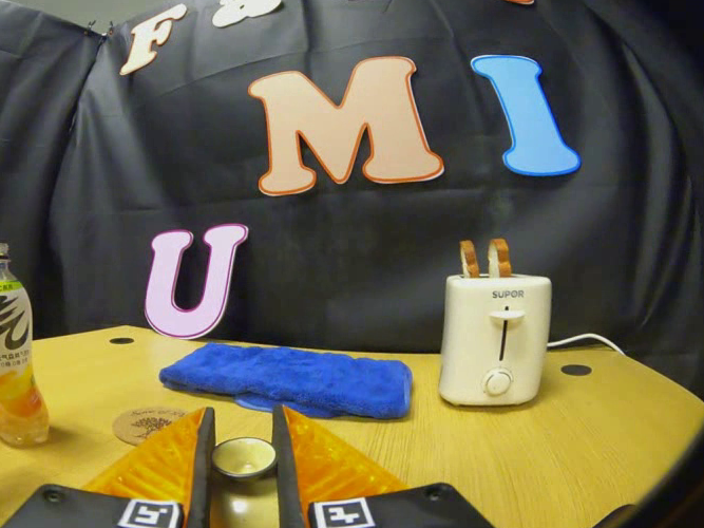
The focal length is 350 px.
farther from viewpoint the spot at (460, 201) vs the bottle near (1, 352): spot at (460, 201)
measured depth of the toaster near (494, 340) (inches): 14
distance from camera to the spot at (119, 347) (inches): 21
the spot at (133, 75) distance from lens (inches): 29
camera proximity the spot at (497, 242) vs the spot at (118, 200): spot at (497, 242)
estimated depth of the spot at (216, 191) (inches): 28
the spot at (400, 256) depth value (inches): 26
